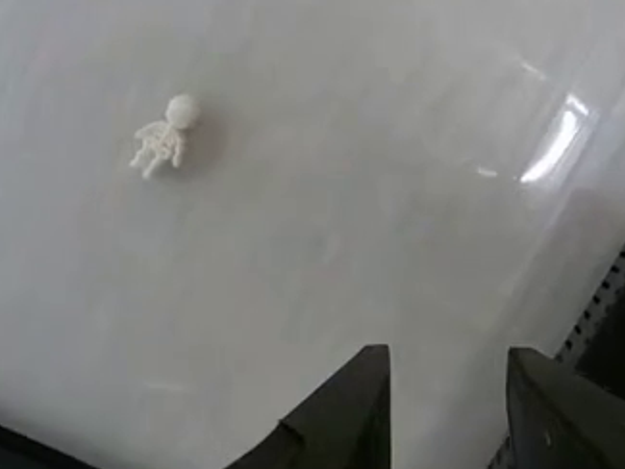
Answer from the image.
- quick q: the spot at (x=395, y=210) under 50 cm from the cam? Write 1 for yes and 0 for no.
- 1
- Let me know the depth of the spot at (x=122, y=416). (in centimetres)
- 27.8 cm
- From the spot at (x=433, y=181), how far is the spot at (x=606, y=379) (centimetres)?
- 11.1 cm
